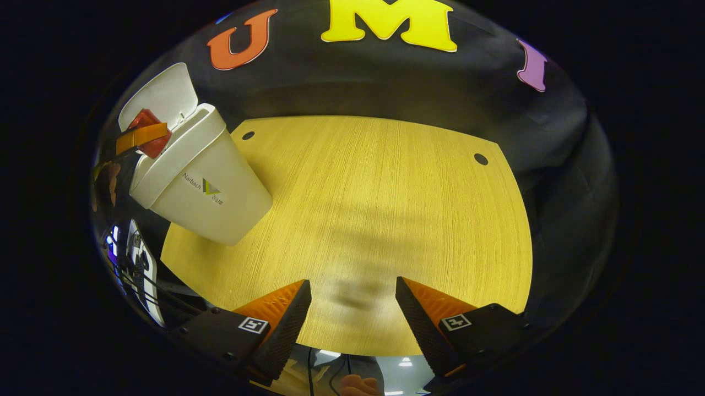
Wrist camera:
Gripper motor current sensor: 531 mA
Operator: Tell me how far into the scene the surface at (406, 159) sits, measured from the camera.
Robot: Approximately 458 mm.
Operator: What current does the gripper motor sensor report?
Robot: The gripper motor sensor reports a current of 531 mA.
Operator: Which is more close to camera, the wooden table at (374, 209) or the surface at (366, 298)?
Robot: Closer: the surface at (366, 298)
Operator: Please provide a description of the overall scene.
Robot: A light wooden tabletop occupies the centre of a fisheye view, with an open white bin on its left side and a red and orange object at the bin's rim. Large colourful letters are visible against a dark background at the top. Two black and orange gripper fingers extend into view from the bottom.
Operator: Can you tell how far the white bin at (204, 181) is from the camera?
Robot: 196 mm from the camera.
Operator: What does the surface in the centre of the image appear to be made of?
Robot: Wood or wood-effect laminate
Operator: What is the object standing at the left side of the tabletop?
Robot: A white bin with an open lid
